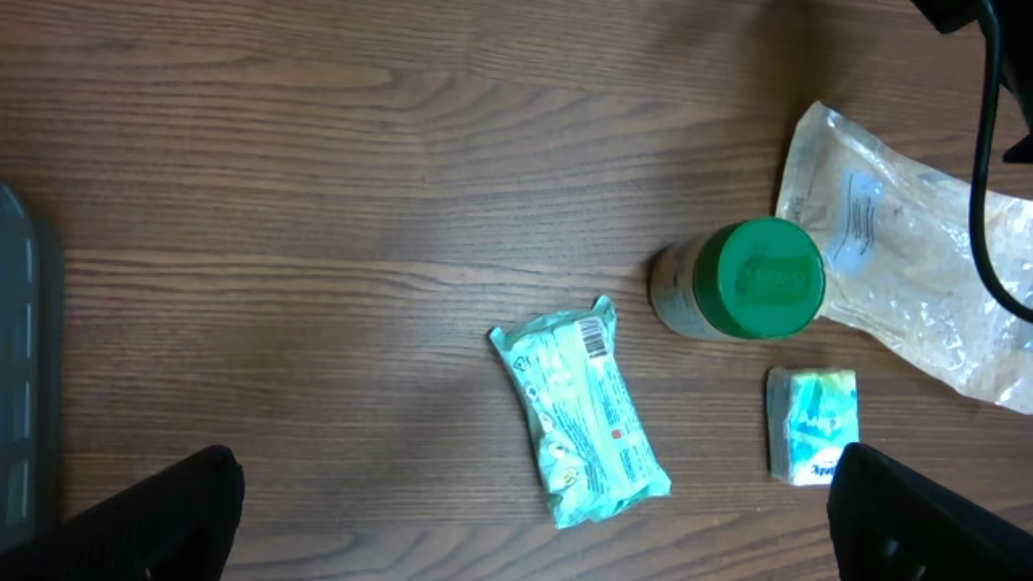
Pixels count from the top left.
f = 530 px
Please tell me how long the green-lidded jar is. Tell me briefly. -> Roughly 3.7 in.
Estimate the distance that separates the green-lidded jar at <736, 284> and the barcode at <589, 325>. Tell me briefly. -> It comes to 3.5 in.
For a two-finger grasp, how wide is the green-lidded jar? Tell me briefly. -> Roughly 2.4 in.
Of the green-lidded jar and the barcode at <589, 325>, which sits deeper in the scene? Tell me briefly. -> The more distant is the barcode.
